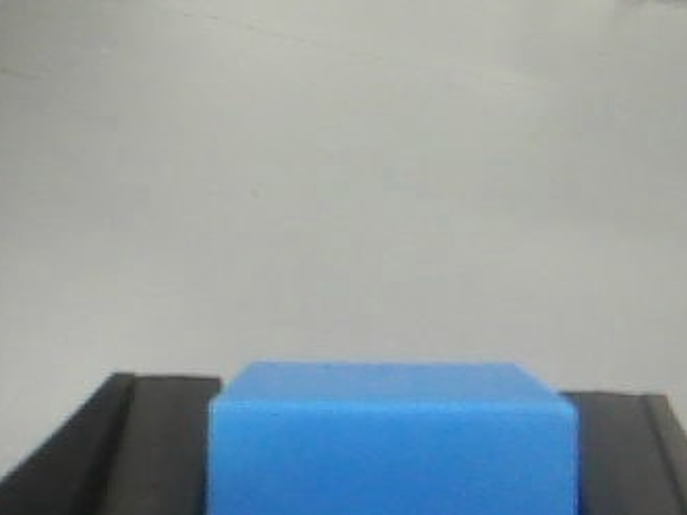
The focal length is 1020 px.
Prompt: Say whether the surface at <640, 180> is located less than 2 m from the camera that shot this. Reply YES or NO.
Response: YES

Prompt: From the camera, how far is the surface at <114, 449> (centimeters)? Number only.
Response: 10.5

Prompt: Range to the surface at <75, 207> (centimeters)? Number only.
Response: 147.5

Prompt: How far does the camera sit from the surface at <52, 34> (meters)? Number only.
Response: 1.753

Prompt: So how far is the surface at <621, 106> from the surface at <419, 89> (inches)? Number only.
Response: 13.9

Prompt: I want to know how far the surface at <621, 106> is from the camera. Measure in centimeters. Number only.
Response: 176.7

